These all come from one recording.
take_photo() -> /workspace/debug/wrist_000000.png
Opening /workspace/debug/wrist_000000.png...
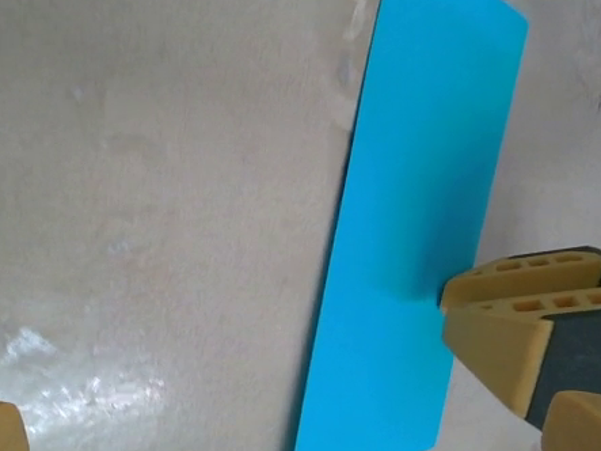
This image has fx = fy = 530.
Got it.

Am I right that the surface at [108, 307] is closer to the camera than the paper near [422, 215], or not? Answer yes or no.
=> yes
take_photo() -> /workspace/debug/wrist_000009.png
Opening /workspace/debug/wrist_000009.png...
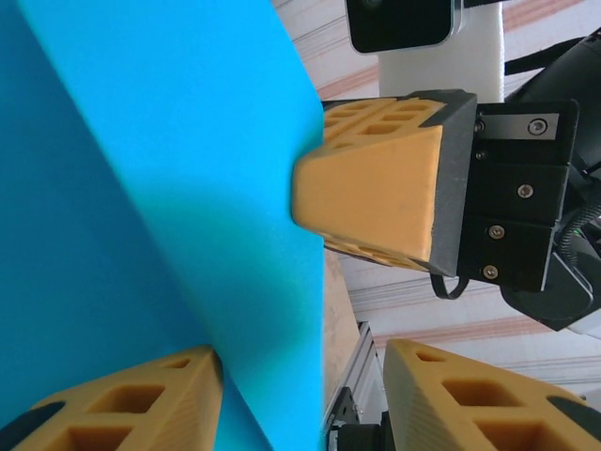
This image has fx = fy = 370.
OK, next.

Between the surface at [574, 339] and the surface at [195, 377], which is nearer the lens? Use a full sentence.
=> Comparing the surface at [195, 377] with the surface at [574, 339], the nearer to the camera is the surface at [195, 377].
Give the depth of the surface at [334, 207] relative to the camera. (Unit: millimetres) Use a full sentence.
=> Along the camera's viewing axis, the surface at [334, 207] is 90 millimetres out.
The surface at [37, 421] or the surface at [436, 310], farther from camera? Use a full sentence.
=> Ranking the surface at [37, 421] and the surface at [436, 310] by depth, the farther comes out as the surface at [436, 310].
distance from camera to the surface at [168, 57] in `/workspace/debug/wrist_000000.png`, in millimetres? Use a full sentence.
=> The distance from the camera to the surface at [168, 57] in `/workspace/debug/wrist_000000.png` comes out to 121 millimetres.
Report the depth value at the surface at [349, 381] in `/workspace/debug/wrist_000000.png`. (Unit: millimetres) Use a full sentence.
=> The camera is separated from the surface at [349, 381] in `/workspace/debug/wrist_000000.png` by 198 millimetres.
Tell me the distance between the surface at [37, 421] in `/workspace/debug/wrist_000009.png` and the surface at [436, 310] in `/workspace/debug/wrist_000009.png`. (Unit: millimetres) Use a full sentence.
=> The distance from the surface at [37, 421] in `/workspace/debug/wrist_000009.png` to the surface at [436, 310] in `/workspace/debug/wrist_000009.png` is 736 millimetres.
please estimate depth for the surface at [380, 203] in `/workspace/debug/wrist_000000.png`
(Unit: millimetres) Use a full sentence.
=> Relative to the camera, the surface at [380, 203] in `/workspace/debug/wrist_000000.png` sits at a depth of 192 millimetres.
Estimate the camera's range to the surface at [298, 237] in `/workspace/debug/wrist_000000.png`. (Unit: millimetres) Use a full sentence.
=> From where the picture was taken, the surface at [298, 237] in `/workspace/debug/wrist_000000.png` is about 165 millimetres away.
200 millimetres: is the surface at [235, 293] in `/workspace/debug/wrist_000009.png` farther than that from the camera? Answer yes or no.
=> no
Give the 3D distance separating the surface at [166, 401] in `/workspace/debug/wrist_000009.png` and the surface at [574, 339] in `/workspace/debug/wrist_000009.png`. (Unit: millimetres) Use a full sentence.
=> In the real scene, the surface at [166, 401] in `/workspace/debug/wrist_000009.png` and the surface at [574, 339] in `/workspace/debug/wrist_000009.png` are separated by 787 millimetres, point to point.
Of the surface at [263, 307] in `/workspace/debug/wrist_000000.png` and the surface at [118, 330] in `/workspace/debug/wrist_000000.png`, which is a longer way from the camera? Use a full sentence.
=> Between the surface at [263, 307] in `/workspace/debug/wrist_000000.png` and the surface at [118, 330] in `/workspace/debug/wrist_000000.png`, the greater distance from the camera belongs to the surface at [263, 307] in `/workspace/debug/wrist_000000.png`.
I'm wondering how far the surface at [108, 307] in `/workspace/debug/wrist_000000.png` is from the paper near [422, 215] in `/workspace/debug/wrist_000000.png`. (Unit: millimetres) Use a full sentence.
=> As the crow flies, the paper near [422, 215] in `/workspace/debug/wrist_000000.png` to the surface at [108, 307] in `/workspace/debug/wrist_000000.png` is 133 millimetres.
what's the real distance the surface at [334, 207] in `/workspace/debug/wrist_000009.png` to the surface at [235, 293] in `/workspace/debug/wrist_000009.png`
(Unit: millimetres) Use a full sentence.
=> Taking depth into account, the surface at [334, 207] in `/workspace/debug/wrist_000009.png` and the surface at [235, 293] in `/workspace/debug/wrist_000009.png` are 32 millimetres apart.
